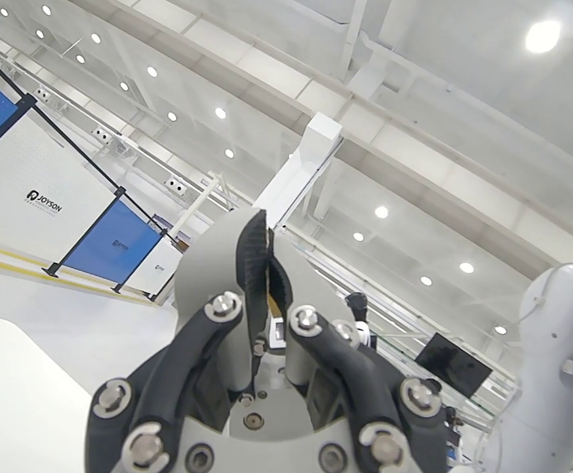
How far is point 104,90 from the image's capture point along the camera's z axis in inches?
250.16

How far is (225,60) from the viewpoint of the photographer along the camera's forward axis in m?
4.193

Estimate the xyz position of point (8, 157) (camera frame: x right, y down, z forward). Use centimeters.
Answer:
(-190.2, -54.4, 201.2)

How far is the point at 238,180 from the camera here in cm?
638.4

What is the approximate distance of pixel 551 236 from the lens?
3.679m

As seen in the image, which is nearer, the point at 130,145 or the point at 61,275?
the point at 61,275

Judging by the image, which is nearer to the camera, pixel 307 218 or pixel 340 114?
pixel 340 114

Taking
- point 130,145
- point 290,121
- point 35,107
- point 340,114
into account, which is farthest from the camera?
point 130,145

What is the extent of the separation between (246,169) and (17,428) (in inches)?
242.26

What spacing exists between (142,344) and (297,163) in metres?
2.737

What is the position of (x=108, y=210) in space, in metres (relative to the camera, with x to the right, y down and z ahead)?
(-1.884, -0.271, 3.243)

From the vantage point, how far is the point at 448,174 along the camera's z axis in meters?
3.801

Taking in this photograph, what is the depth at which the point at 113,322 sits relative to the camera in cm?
300.5

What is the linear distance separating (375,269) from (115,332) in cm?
493.2

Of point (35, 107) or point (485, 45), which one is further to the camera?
point (485, 45)

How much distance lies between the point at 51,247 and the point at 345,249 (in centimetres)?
496.4

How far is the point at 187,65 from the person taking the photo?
15.473ft

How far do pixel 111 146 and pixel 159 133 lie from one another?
3.157ft

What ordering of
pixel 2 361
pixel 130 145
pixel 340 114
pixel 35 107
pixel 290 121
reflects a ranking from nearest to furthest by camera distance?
pixel 2 361 < pixel 35 107 < pixel 340 114 < pixel 290 121 < pixel 130 145

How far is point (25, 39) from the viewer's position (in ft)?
20.002

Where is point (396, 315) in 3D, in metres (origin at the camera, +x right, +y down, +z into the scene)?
(2.184, 1.566, 6.256)

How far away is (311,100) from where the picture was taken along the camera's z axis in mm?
4074

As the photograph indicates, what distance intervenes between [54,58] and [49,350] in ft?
23.769
